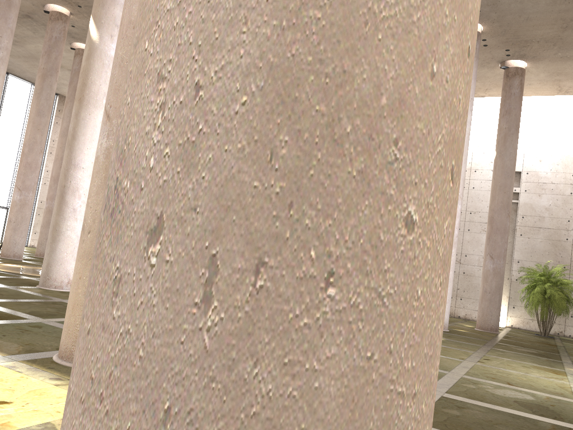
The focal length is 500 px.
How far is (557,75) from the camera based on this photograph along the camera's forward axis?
20.1 m

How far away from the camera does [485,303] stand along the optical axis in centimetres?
1859

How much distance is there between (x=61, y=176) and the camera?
39.4 ft

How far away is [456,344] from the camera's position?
12.9m

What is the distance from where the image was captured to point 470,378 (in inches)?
319

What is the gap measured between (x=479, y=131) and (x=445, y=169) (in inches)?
1022

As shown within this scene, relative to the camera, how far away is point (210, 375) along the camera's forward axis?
0.77m

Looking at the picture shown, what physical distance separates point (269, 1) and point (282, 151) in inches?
10.2

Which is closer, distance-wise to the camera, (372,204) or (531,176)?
(372,204)

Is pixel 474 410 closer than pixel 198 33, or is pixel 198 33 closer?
pixel 198 33

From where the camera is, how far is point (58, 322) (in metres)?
7.65

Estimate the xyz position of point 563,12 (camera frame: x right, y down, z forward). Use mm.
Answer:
(8736, -6404, 15667)

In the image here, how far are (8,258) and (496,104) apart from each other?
76.1ft

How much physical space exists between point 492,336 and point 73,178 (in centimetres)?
1407

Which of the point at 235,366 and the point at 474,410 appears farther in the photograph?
the point at 474,410

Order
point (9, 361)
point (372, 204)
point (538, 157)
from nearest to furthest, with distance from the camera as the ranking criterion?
point (372, 204), point (9, 361), point (538, 157)

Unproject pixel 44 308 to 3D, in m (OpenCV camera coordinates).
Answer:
(-4.28, 1.66, 8.78)

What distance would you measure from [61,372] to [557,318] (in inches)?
885

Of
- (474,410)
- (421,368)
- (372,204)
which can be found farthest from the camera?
(474,410)

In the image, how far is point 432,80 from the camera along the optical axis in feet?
2.96

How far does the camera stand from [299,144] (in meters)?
0.80

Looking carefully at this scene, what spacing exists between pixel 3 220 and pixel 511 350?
2987 cm

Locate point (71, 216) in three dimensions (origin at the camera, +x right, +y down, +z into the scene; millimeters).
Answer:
(-5129, 47, 11860)
